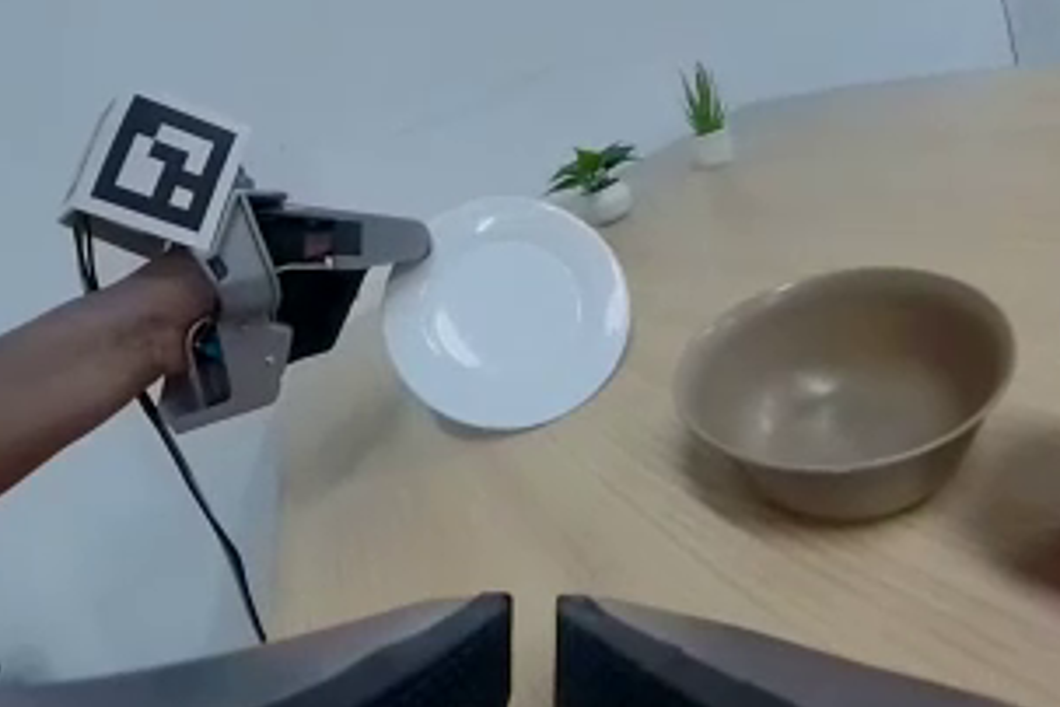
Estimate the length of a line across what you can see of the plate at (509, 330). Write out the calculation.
Actual span ~ 14.8 cm
Edges: (447, 413), (572, 219)
Apparent span = sqrt((572 - 447)**2 + (413 - 219)**2) = 231 px
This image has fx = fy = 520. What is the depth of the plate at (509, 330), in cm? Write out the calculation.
Depth = focal length * actual span / apparent span = 520 * 14.8 / 231 = 33.3 cm
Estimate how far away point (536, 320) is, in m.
0.329
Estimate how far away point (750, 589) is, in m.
0.160
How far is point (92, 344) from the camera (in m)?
0.214
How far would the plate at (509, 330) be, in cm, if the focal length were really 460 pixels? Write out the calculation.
Depth = focal length * actual span / apparent span = 460 * 14.8 / 231 = 29.5 cm
